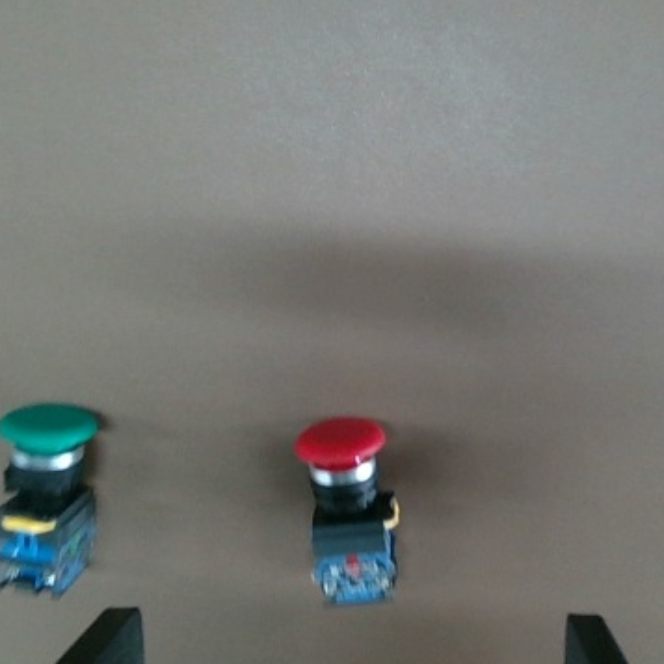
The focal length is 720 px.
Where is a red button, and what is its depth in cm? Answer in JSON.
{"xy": [343, 441], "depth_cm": 30.3}
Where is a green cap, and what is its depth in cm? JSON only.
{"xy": [45, 430], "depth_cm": 29.5}
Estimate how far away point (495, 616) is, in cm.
35.0
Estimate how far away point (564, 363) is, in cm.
31.7
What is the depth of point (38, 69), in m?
0.286
